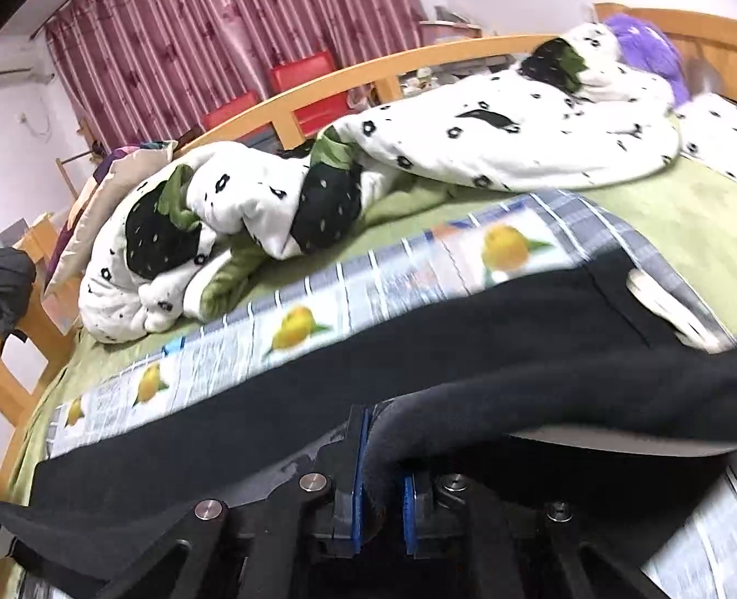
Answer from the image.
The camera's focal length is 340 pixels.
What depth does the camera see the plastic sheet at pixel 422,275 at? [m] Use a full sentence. The camera sees the plastic sheet at pixel 422,275 at a depth of 0.356 m.
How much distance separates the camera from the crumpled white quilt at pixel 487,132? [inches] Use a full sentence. Relative to the camera, the crumpled white quilt at pixel 487,132 sits at a depth of 17.3 in.
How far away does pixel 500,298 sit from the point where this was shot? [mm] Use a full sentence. From the viewpoint of this photo, pixel 500,298 is 271 mm away.
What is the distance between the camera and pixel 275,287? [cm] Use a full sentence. In this image, the depth of pixel 275,287 is roughly 44.8 cm.
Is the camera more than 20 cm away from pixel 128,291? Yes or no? Yes.
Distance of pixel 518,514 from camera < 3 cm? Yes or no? No.
